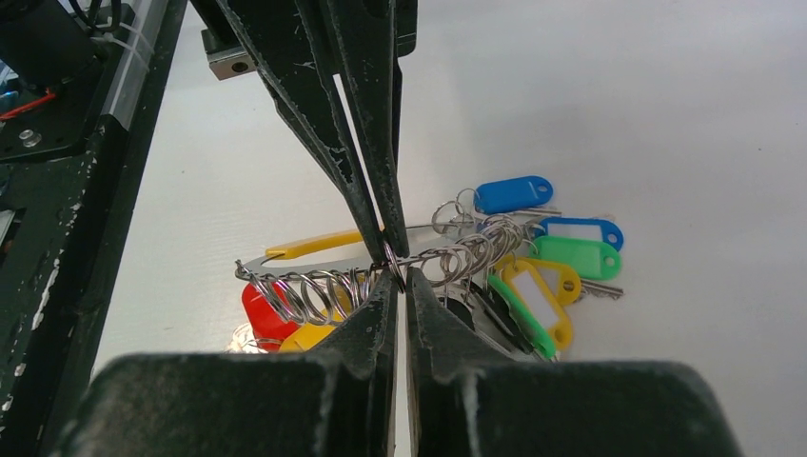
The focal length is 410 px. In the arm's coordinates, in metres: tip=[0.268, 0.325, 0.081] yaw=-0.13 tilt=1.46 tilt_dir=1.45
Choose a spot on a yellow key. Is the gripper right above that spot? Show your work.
Yellow key: at (522, 278)
Spot straight below the gripper: (402, 275)
Gap right in the image ≈ 0.053 m
Gap up in the image ≈ 0.024 m
Image right, in the arm's axes = (cos(yaw), sin(yaw)) = (cos(-0.13), sin(-0.13)) = (0.992, -0.130)
Image up, in the arm's axes = (-sin(yaw), cos(yaw)) = (0.130, 0.992)
Move = gap right × image right + gap up × image up = 0.053 × (0.992, -0.130) + 0.024 × (0.130, 0.992) = (0.056, 0.017) m
Goal = tip + move = (0.268, 0.325) + (0.056, 0.017) = (0.324, 0.342) m
Distance to move = √(0.056² + 0.017²) = 0.059 m
Lined up (within 0.02 m)? 0.059 ≥ 0.02, so no
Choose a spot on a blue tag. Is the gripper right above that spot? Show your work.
Blue tag: at (522, 192)
Spot straight below the gripper: (402, 275)
Gap right in the image ≈ 0.064 m
Gap up in the image ≈ 0.084 m
Image right, in the arm's axes = (cos(yaw), sin(yaw)) = (cos(-0.13), sin(-0.13)) = (0.992, -0.130)
Image up, in the arm's axes = (-sin(yaw), cos(yaw)) = (0.130, 0.992)
Move = gap right × image right + gap up × image up = 0.064 × (0.992, -0.130) + 0.084 × (0.130, 0.992) = (0.074, 0.075) m
Goal = tip + move = (0.268, 0.325) + (0.074, 0.075) = (0.342, 0.400) m
Distance to move = √(0.074² + 0.075²) = 0.105 m
Lined up (within 0.02 m)? 0.105 ≥ 0.02, so no
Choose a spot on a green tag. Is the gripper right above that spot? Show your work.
Green tag: at (589, 256)
Spot straight below the gripper: (402, 275)
Gap right in the image ≈ 0.093 m
Gap up in the image ≈ 0.040 m
Image right, in the arm's axes = (cos(yaw), sin(yaw)) = (cos(-0.13), sin(-0.13)) = (0.992, -0.130)
Image up, in the arm's axes = (-sin(yaw), cos(yaw)) = (0.130, 0.992)
Move = gap right × image right + gap up × image up = 0.093 × (0.992, -0.130) + 0.040 × (0.130, 0.992) = (0.097, 0.028) m
Goal = tip + move = (0.268, 0.325) + (0.097, 0.028) = (0.365, 0.353) m
Distance to move = √(0.097² + 0.028²) = 0.101 m
Lined up (within 0.02 m)? 0.101 ≥ 0.02, so no
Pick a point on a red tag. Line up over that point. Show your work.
Red tag: at (270, 328)
Spot straight below the gripper: (402, 275)
Gap right in the image ≈ -0.082 m
Gap up in the image ≈ 0.007 m, ignoring height (the point only appears below the landing spot because of the viewpoint)
Image right, in the arm's axes = (cos(yaw), sin(yaw)) = (cos(-0.13), sin(-0.13)) = (0.992, -0.130)
Image up, in the arm's axes = (-sin(yaw), cos(yaw)) = (0.130, 0.992)
Move = gap right × image right + gap up × image up = -0.082 × (0.992, -0.130) + 0.007 × (0.130, 0.992) = (-0.080, 0.018) m
Goal = tip + move = (0.268, 0.325) + (-0.080, 0.018) = (0.188, 0.343) m
Distance to move = √((-0.080)² + 0.018²) = 0.082 m
Already lined up (within 0.02 m)? 0.082 ≥ 0.02, so no
